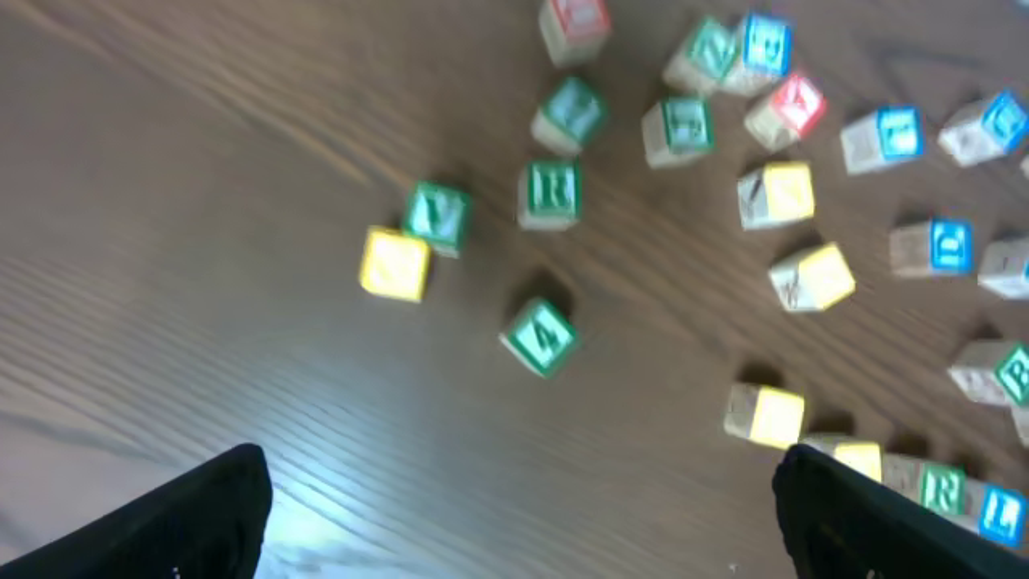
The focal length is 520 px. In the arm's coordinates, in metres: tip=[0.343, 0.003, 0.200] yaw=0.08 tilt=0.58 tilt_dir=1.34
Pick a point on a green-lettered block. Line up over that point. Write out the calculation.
Green-lettered block: at (552, 179)
Going straight down, the gripper lands at: (445, 380)
Gap right in the image: about 0.054 m
Gap up in the image: about 0.111 m
Image right, in the arm's axes = (cos(yaw), sin(yaw)) = (cos(0.08), sin(0.08)) = (0.997, 0.080)
Image up, in the arm's axes = (-sin(yaw), cos(yaw)) = (-0.080, 0.997)
Move = gap right * image right + gap up * image up = 0.054 * (0.997, 0.080) + 0.111 * (-0.080, 0.997) = (0.045, 0.115) m
Target = tip + move = (0.343, 0.003) + (0.045, 0.115) = (0.388, 0.118) m
Distance to move = sqrt(0.045^2 + 0.115^2) = 0.123 m
Lined up before the move (within 0.02 m)? 0.123 >= 0.02, so no
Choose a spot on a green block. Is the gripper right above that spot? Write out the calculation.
Green block: at (438, 214)
Going straight down, the gripper lands at: (445, 380)
Gap right in the image: about -0.008 m
Gap up in the image: about 0.089 m
Image right, in the arm's axes = (cos(yaw), sin(yaw)) = (cos(0.08), sin(0.08)) = (0.997, 0.080)
Image up, in the arm's axes = (-sin(yaw), cos(yaw)) = (-0.080, 0.997)
Move = gap right * image right + gap up * image up = -0.008 * (0.997, 0.080) + 0.089 * (-0.080, 0.997) = (-0.015, 0.088) m
Target = tip + move = (0.343, 0.003) + (-0.015, 0.088) = (0.328, 0.091) m
Distance to move = sqrt((-0.015)^2 + 0.088^2) = 0.089 m
Lined up (within 0.02 m)? 0.089 >= 0.02, so no
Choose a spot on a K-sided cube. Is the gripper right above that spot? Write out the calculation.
K-sided cube: at (984, 131)
Going straight down, the gripper lands at: (445, 380)
Gap right in the image: about 0.345 m
Gap up in the image: about 0.161 m
Image right, in the arm's axes = (cos(yaw), sin(yaw)) = (cos(0.08), sin(0.08)) = (0.997, 0.080)
Image up, in the arm's axes = (-sin(yaw), cos(yaw)) = (-0.080, 0.997)
Move = gap right * image right + gap up * image up = 0.345 * (0.997, 0.080) + 0.161 * (-0.080, 0.997) = (0.331, 0.188) m
Target = tip + move = (0.343, 0.003) + (0.331, 0.188) = (0.674, 0.191) m
Distance to move = sqrt(0.331^2 + 0.188^2) = 0.381 m
Lined up (within 0.02 m)? 0.381 >= 0.02, so no
